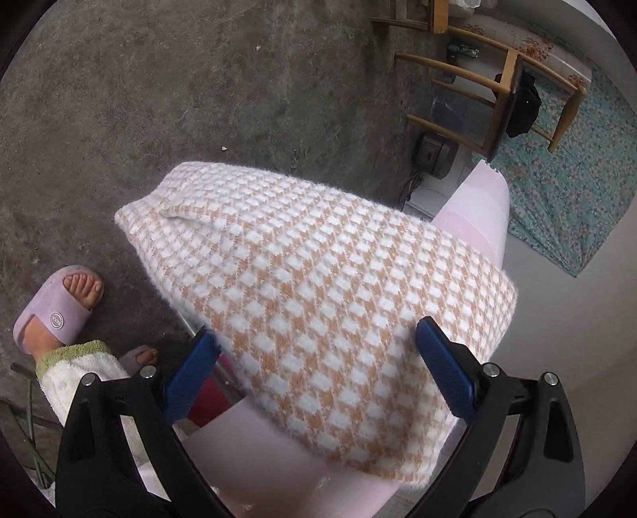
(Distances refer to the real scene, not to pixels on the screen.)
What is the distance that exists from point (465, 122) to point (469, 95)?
0.22m

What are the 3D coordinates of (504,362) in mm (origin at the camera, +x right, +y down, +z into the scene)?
(1932, 1123, 1845)

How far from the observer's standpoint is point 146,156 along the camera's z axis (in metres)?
0.27

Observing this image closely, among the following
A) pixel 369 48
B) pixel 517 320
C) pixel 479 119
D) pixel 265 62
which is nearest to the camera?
pixel 265 62

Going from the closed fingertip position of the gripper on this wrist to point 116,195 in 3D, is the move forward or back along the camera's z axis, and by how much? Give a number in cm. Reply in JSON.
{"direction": "forward", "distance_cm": 12.4}

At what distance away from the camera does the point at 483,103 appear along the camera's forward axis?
789 millimetres

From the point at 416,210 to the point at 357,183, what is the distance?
0.85 metres

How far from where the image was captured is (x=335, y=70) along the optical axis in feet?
1.49

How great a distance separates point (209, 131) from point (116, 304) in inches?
13.71

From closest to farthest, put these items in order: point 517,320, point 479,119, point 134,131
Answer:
point 134,131
point 479,119
point 517,320

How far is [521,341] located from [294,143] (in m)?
2.47

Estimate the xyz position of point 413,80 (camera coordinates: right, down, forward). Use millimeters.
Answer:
(365, -679, 724)

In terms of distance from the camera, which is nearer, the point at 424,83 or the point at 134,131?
the point at 134,131

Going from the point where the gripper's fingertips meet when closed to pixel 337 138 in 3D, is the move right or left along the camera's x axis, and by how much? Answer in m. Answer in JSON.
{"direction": "right", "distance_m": 0.048}

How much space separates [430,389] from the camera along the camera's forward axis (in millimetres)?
92

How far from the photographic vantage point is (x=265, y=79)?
348mm

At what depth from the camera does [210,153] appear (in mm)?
358

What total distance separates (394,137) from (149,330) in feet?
3.36

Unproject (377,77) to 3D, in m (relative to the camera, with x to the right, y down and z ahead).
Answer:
(0.169, -0.524, 0.573)

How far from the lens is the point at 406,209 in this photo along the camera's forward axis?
5.130 ft

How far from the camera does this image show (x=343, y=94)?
52.4 centimetres

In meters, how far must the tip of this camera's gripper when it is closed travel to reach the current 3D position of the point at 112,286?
0.40

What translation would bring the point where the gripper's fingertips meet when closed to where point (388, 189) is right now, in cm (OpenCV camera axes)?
(32.9, -34.8, 99.0)

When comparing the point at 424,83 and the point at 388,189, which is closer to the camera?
the point at 424,83

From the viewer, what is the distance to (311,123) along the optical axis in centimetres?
50.6

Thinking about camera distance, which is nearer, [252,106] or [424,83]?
[252,106]

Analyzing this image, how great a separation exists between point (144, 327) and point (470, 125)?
1603 mm
